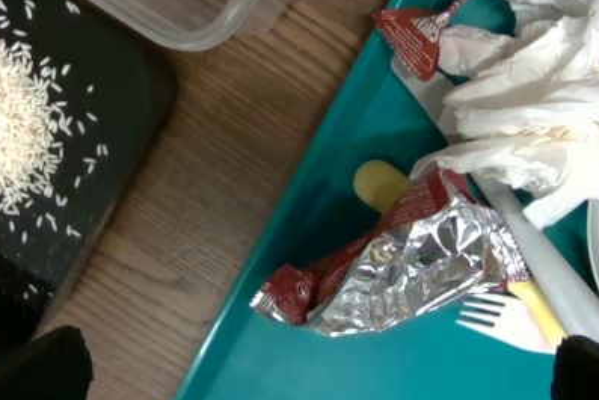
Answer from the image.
gripper has to go right for the red wrapper seen at column 296, row 292? Yes or no? Answer: No.
